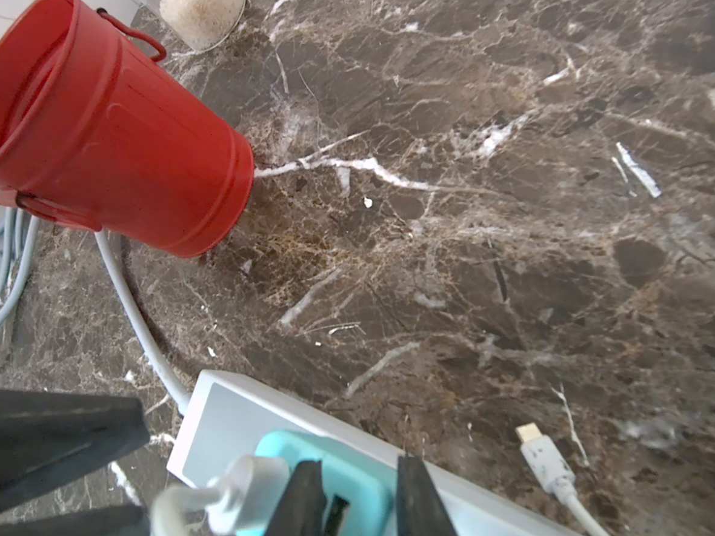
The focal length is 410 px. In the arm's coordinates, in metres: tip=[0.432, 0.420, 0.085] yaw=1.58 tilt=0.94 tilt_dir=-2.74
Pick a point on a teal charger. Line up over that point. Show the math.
Teal charger: pixel (356, 479)
Going straight down, the gripper lands at: (374, 478)
Offset right in the image: about -0.005 m
Offset up in the image: about 0.000 m
Image right, in the arm's axes = (cos(yaw), sin(yaw)) = (cos(1.58), sin(1.58)) = (-0.009, 1.000)
Image up, in the arm's axes = (-sin(yaw), cos(yaw)) = (-1.000, -0.009)
Move = offset right * image right + offset up * image up = -0.005 * (-0.009, 1.000) + 0.000 * (-1.000, -0.009) = (0.000, -0.005) m
Goal = tip + move = (0.432, 0.420) + (0.000, -0.005) = (0.432, 0.415) m
Length of the move = sqrt(0.000^2 + (-0.005)^2) = 0.005 m
Lined up before the move (within 0.02 m)? 0.005 < 0.02, so yes
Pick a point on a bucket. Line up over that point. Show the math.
Bucket: pixel (97, 146)
Going straight down, the gripper lands at: (374, 478)
Offset right in the image: about -0.132 m
Offset up in the image: about 0.121 m
Image right, in the arm's axes = (cos(yaw), sin(yaw)) = (cos(1.58), sin(1.58)) = (-0.009, 1.000)
Image up, in the arm's axes = (-sin(yaw), cos(yaw)) = (-1.000, -0.009)
Move = offset right * image right + offset up * image up = -0.132 * (-0.009, 1.000) + 0.121 * (-1.000, -0.009) = (-0.120, -0.133) m
Goal = tip + move = (0.432, 0.420) + (-0.120, -0.133) = (0.312, 0.287) m
Length of the move = sqrt((-0.120)^2 + (-0.133)^2) = 0.179 m
Lined up before the move (within 0.02 m)? 0.179 >= 0.02, so no
